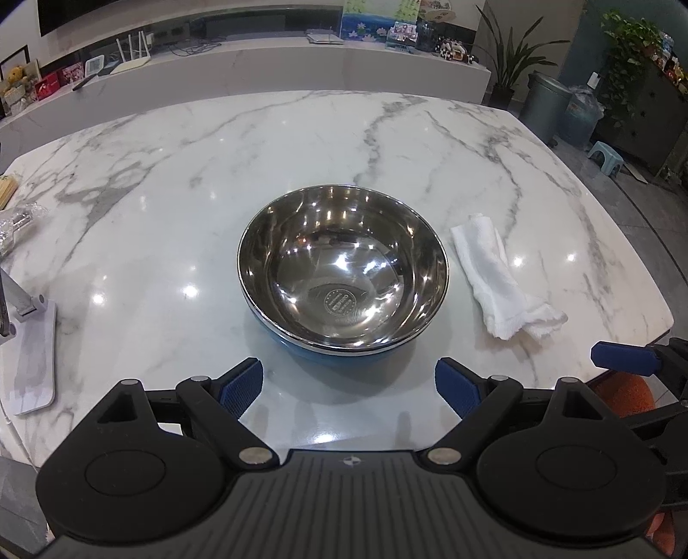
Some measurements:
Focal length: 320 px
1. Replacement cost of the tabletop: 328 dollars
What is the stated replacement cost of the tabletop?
328 dollars
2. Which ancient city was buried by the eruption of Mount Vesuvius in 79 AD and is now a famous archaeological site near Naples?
The ancient city was Pompeii.
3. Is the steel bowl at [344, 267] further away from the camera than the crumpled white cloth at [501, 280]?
no
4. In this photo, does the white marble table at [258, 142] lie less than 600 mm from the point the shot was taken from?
yes
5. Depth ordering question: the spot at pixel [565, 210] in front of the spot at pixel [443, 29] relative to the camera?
yes
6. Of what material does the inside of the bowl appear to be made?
The inside of the bowl appears to be made of polished metal, such as stainless steel.
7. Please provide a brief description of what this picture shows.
The picture shows an empty, shiny bowl and a crumpled white cloth on a white marble-patterned table, with a black gripper in the foreground and plants and household items in the background.
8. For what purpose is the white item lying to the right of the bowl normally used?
Wiping or drying things
